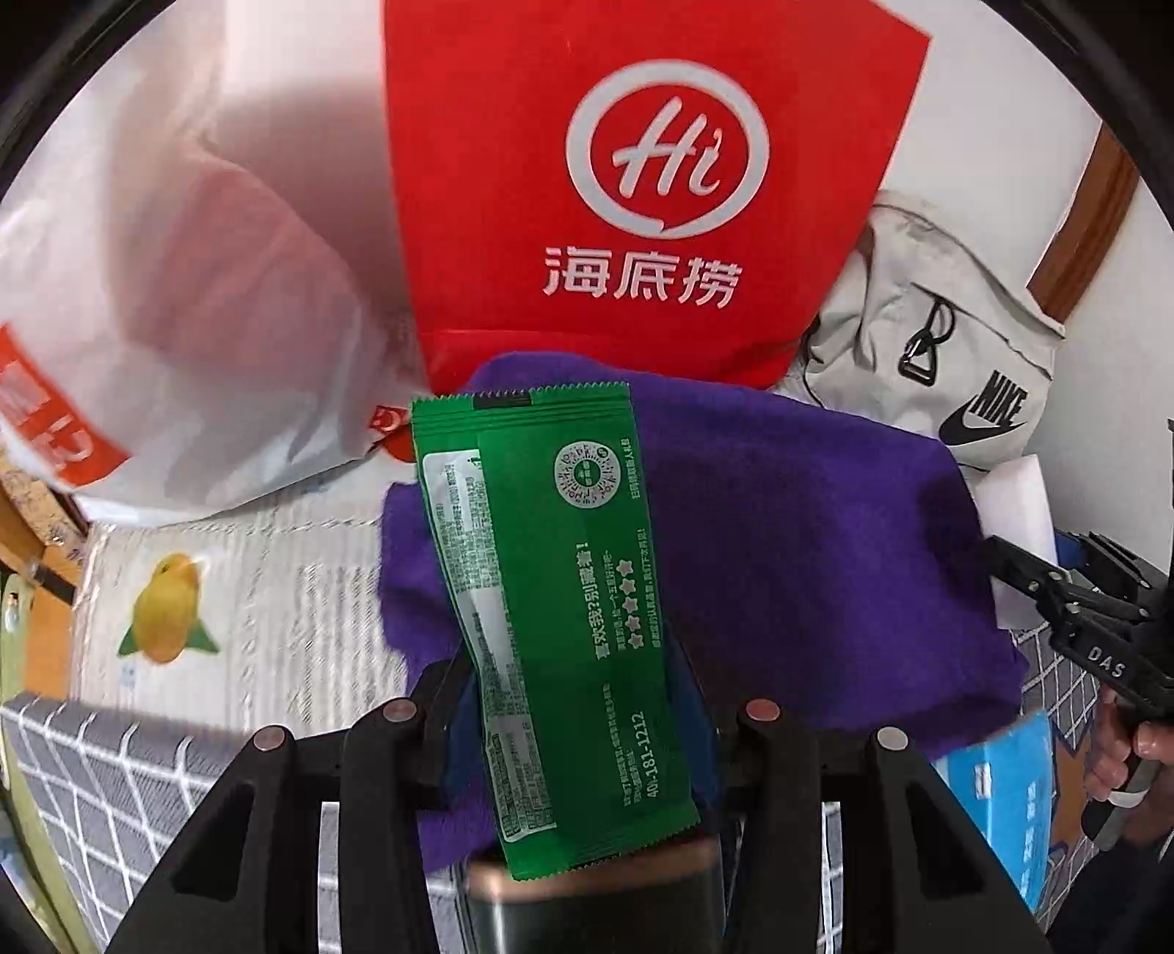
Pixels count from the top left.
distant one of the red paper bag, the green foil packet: red paper bag
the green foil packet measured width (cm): 4.6
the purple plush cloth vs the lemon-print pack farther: purple plush cloth
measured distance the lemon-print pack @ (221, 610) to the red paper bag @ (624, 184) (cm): 27.4
